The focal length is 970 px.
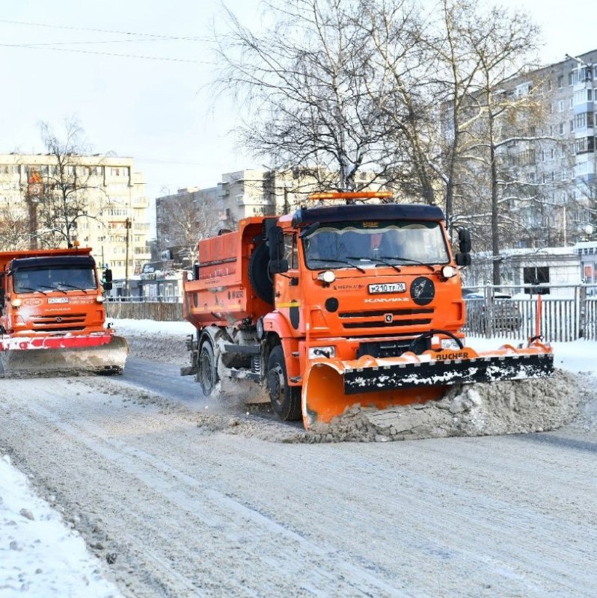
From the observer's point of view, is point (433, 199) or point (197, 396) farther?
point (433, 199)

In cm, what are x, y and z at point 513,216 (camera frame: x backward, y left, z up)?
(-3506, -777, 299)

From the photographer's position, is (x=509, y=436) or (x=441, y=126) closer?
(x=509, y=436)

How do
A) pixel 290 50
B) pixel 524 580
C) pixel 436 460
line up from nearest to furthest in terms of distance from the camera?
pixel 524 580 → pixel 436 460 → pixel 290 50

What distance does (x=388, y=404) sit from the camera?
10.2 meters

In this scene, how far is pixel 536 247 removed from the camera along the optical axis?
36125 mm

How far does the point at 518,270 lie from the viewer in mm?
42125

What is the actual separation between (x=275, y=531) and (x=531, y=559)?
1603mm

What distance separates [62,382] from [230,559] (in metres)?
12.7

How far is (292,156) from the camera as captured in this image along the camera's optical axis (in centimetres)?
2691

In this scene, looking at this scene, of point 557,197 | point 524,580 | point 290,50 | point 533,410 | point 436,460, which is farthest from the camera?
point 557,197

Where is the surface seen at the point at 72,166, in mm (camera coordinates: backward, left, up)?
(-54688, 12706, 7480)

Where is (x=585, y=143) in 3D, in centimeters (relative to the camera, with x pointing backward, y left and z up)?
(-7631, -2255, 1220)

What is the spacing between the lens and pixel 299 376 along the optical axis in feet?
35.5

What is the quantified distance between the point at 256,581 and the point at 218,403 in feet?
28.2

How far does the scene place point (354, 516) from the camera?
644 cm

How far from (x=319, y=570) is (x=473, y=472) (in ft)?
9.31

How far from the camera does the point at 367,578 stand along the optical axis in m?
5.06

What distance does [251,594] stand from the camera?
192 inches

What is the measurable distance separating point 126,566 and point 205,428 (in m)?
5.43

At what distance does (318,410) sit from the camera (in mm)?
9977

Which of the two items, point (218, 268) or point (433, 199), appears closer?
point (218, 268)

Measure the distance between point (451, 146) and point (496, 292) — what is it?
9776 millimetres
